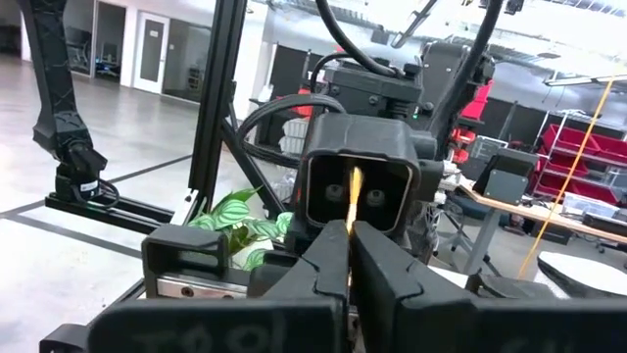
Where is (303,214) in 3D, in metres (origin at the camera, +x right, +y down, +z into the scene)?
(-0.006, 0.018, 0.151)

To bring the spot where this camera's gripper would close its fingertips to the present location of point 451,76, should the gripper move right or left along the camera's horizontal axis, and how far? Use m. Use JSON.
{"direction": "right", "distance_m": 0.134}

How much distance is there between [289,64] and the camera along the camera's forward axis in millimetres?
4307

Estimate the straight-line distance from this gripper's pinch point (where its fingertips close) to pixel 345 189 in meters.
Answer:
0.036

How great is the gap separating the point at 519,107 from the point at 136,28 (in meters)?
5.775

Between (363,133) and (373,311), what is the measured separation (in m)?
0.084

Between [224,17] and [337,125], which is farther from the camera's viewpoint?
[224,17]

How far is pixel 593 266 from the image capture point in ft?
5.682

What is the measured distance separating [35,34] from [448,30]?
4.914 m

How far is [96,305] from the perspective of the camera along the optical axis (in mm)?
1370

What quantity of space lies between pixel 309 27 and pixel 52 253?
12.936ft

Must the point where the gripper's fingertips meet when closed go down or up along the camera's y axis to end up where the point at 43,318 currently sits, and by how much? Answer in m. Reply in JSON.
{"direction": "down", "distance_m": 0.547}

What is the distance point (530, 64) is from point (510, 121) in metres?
0.784

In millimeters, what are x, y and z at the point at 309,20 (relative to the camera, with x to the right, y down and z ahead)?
(-84, -2195, 4366)

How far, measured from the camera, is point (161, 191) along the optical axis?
2721mm

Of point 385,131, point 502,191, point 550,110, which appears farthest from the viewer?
point 550,110

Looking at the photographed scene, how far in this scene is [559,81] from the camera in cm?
416.5

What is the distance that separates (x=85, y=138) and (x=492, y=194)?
218.3cm

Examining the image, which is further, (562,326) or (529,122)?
(529,122)

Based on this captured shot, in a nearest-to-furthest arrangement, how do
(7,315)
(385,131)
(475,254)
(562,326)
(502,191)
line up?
1. (562,326)
2. (385,131)
3. (7,315)
4. (502,191)
5. (475,254)

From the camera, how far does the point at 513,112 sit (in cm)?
435.4

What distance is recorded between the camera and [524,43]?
4.169 metres

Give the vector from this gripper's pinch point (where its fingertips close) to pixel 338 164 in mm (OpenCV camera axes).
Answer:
(0, -24, 27)

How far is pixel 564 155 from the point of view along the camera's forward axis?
412.1 cm

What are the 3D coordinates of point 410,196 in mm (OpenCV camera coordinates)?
(42, 8, 139)

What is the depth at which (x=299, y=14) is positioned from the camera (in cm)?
437.8

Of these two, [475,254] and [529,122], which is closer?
[475,254]
